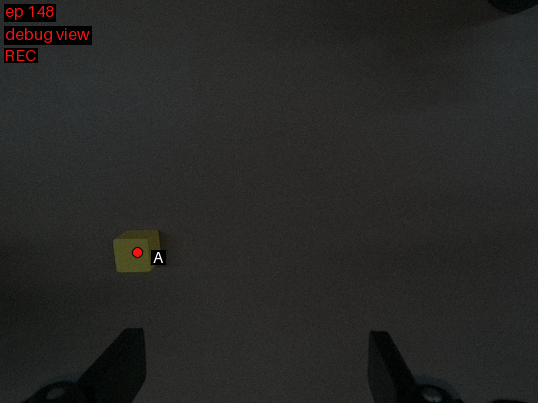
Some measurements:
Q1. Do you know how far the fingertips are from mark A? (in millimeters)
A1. 414

